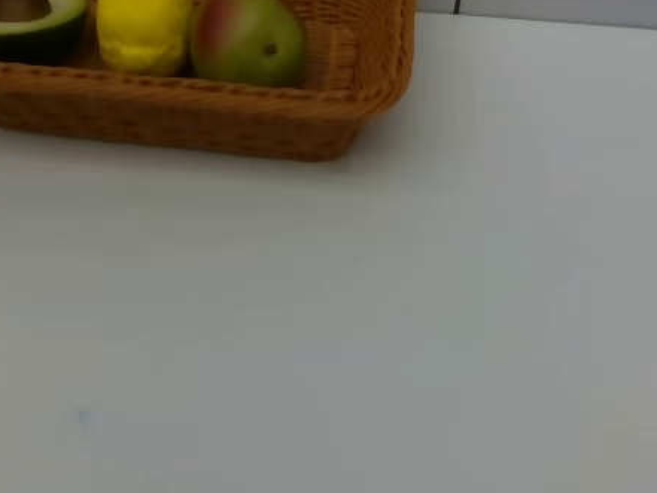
point (x=557, y=349) further from lens than point (x=397, y=26)
Return JSON.

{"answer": false}

depth of point (x=283, y=94)
Report lengths in centimeters. Round it. Return JSON.

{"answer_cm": 48}

Report the depth value at point (x=400, y=361). Report lengths in centimeters. Round it. Return JSON.

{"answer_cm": 43}

How far away does point (x=629, y=228) sit from the point where this was shot in centimeters? Round it. Return JSON.

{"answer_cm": 50}

Range to point (x=242, y=399) in centimeters? Round it. Return JSON.

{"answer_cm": 41}

In this picture, how far from the camera is point (x=541, y=414) in centimeters? Round it. Return JSON.

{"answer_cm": 41}

